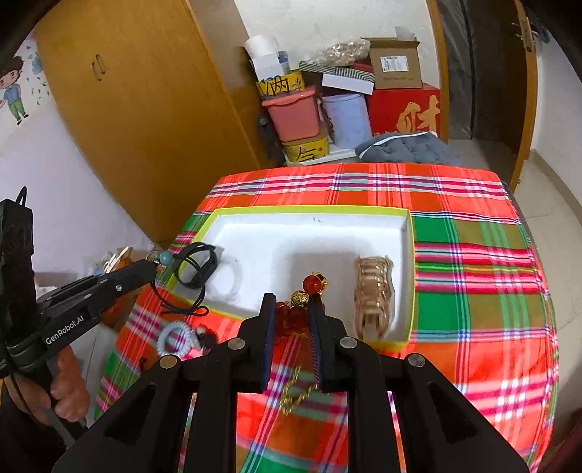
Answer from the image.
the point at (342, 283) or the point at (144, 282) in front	the point at (144, 282)
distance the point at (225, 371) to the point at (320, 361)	0.034 m
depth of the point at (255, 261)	0.283 m
